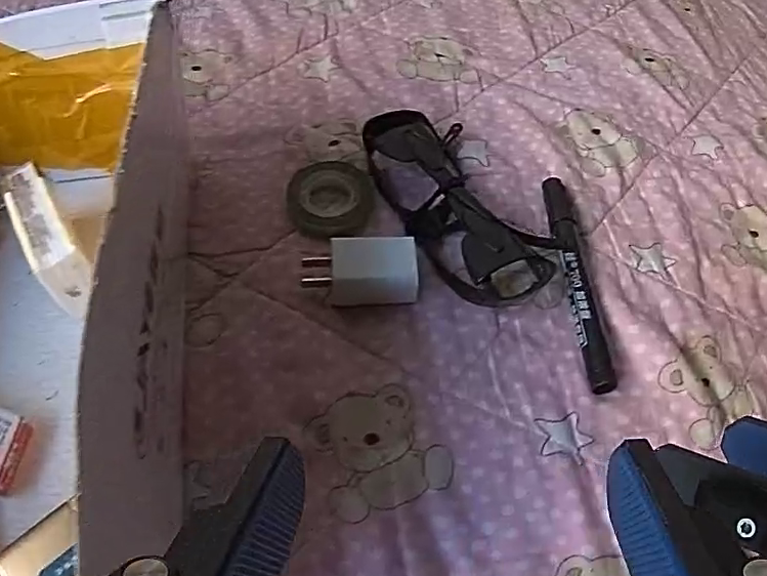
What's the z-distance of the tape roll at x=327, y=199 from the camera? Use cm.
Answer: 34.7 cm
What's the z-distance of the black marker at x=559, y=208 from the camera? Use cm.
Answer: 35.6 cm
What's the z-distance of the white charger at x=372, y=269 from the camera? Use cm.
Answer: 30.3 cm
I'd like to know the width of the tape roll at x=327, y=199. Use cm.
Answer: 4.9 cm
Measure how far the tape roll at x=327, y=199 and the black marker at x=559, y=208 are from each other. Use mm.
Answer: 132 mm
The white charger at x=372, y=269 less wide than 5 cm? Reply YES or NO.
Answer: YES
